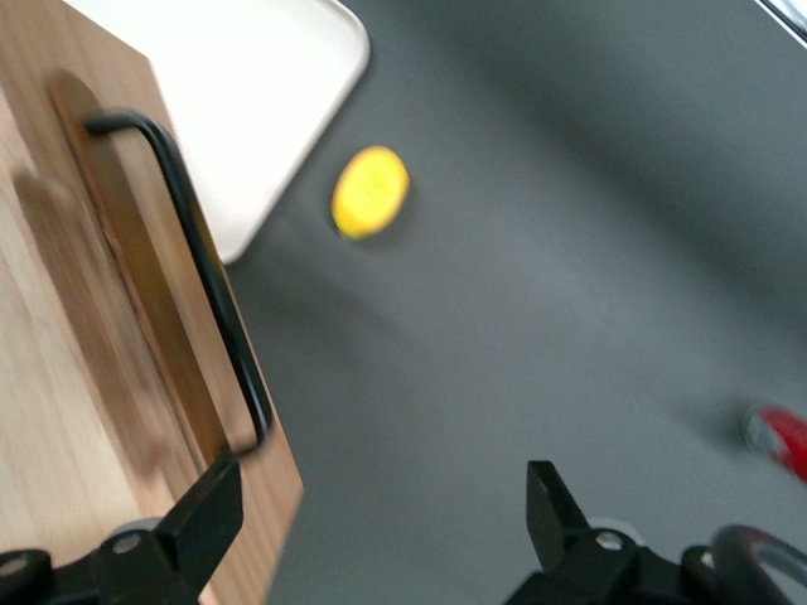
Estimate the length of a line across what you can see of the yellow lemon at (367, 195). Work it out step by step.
Real size ≈ 8.6 cm
Opposite edges: (347, 236), (390, 150)
Size in the image = √((390 - 347)² + (236 - 150)²) = 96 px
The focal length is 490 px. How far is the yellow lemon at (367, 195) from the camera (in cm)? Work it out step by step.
Distance from the camera = focal length · real size / size in the image = 490 · 8.6 / 96 = 43.9 cm
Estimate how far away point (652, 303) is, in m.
0.490
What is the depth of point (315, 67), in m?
0.444
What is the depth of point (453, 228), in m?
0.476
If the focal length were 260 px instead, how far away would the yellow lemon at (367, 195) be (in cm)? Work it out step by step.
Distance from the camera = focal length · real size / size in the image = 260 · 8.6 / 96 = 23.3 cm
